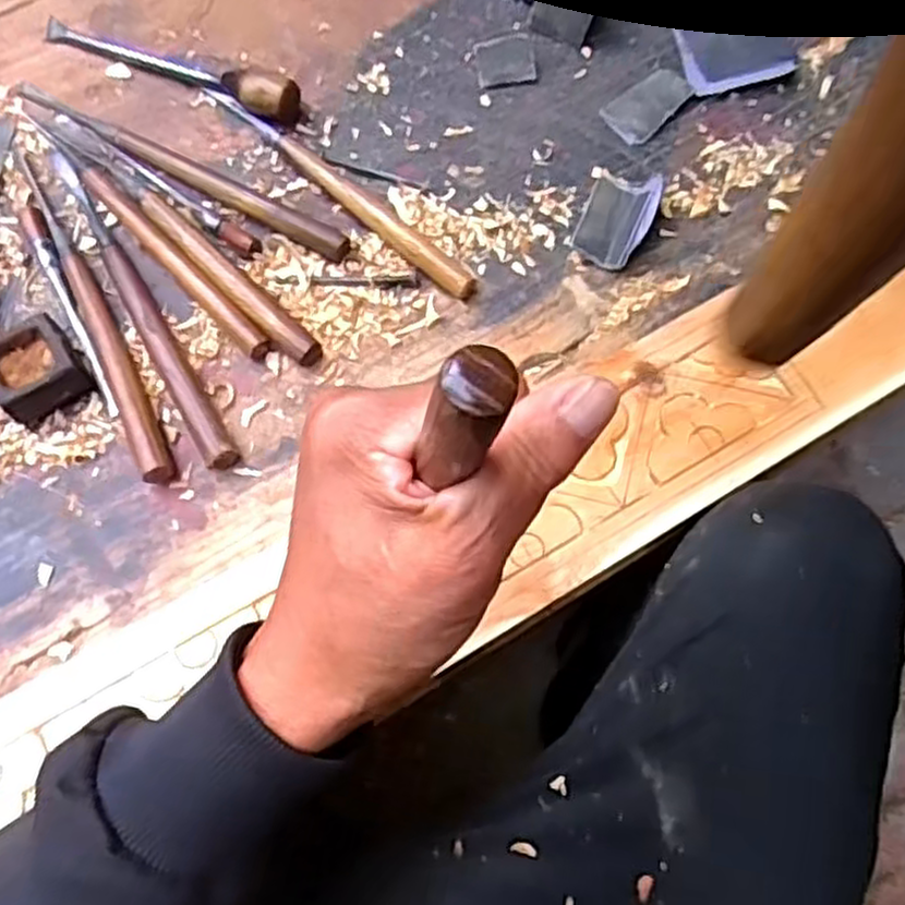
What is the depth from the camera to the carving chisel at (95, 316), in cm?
49.9
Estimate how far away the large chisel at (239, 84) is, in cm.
55.1
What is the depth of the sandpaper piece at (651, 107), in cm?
55.9
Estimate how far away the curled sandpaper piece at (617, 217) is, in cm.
52.7
